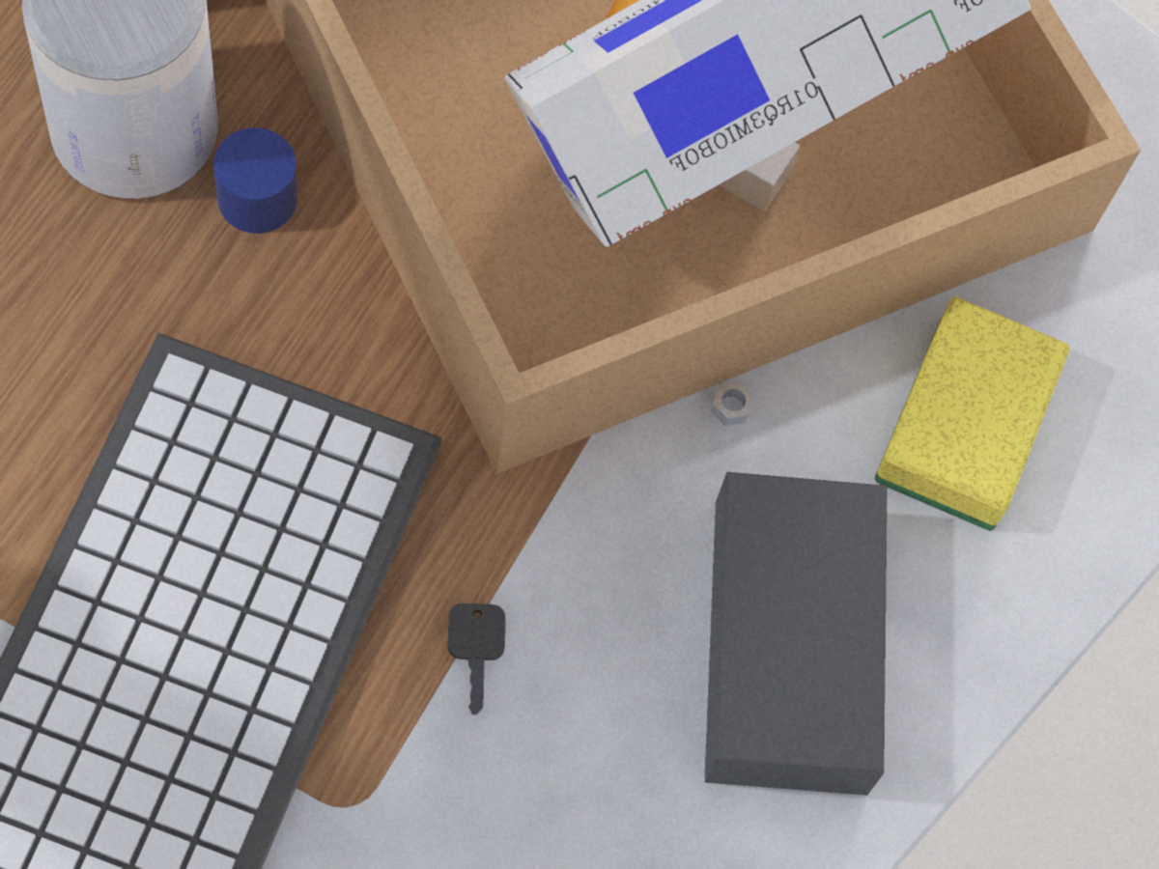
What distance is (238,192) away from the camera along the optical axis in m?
1.073

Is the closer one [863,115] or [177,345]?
[177,345]

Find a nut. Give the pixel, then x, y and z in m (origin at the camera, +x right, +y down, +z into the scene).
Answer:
(740, 395), at (0.070, -0.017, 1.086)

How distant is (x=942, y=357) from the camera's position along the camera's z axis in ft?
3.531

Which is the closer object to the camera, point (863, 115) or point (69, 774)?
point (69, 774)

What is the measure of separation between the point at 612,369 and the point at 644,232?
11.8 centimetres

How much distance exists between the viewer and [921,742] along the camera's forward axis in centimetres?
103.7

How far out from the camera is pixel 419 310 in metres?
1.088

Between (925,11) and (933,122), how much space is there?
149 mm

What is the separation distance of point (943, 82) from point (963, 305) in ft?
0.424

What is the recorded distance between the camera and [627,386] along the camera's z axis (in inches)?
41.09

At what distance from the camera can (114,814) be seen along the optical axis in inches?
38.56

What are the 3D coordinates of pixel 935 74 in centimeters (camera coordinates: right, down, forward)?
(16.6, -16.7, 116.0)

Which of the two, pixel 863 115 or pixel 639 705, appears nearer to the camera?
pixel 639 705

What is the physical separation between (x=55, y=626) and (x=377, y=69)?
0.301 meters

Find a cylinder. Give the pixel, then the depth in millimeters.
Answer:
[256,180], 1077 millimeters

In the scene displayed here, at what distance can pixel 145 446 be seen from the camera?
3.414ft

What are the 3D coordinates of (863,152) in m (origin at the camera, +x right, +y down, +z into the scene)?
(0.130, -0.129, 1.141)

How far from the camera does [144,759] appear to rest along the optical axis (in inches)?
38.94
